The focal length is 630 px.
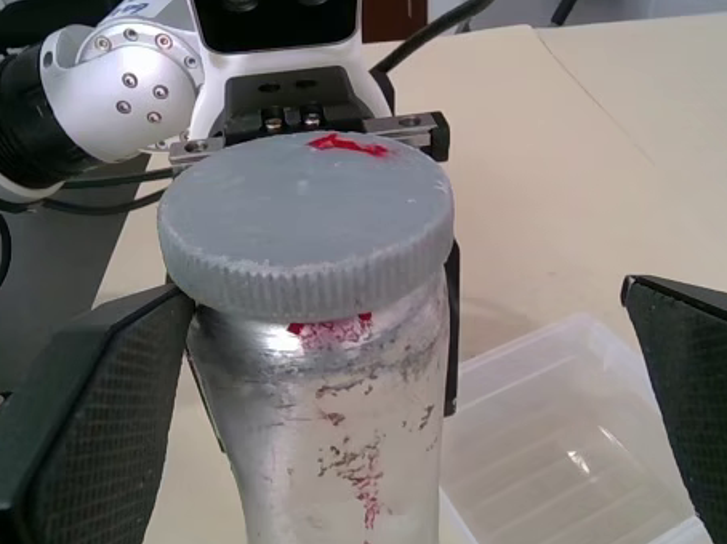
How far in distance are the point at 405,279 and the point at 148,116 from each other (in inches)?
7.59

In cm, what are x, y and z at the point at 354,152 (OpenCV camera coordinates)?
(-0.2, -2.2, 11.5)

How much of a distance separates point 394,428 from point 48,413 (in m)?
0.056

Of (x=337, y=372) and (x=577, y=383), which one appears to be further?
(x=577, y=383)

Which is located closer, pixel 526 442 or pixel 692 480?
pixel 692 480

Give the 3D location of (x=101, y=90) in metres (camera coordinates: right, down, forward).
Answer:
(-0.101, -0.070, 0.241)

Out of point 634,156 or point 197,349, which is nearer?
point 197,349

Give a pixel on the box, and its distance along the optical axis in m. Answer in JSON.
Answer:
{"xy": [591, 479], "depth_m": 0.282}

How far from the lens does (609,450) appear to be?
0.292 metres

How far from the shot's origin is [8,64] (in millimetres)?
249

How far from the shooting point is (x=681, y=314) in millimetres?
88

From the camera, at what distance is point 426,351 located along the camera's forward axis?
10.2cm

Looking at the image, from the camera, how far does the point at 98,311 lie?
7.9 centimetres

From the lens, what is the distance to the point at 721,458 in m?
0.078

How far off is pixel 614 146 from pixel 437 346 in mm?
447

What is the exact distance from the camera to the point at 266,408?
98 mm

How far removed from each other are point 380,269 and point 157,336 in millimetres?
30

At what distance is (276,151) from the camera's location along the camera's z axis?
0.389ft

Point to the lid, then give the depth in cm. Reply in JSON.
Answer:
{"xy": [303, 221], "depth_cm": 9.5}
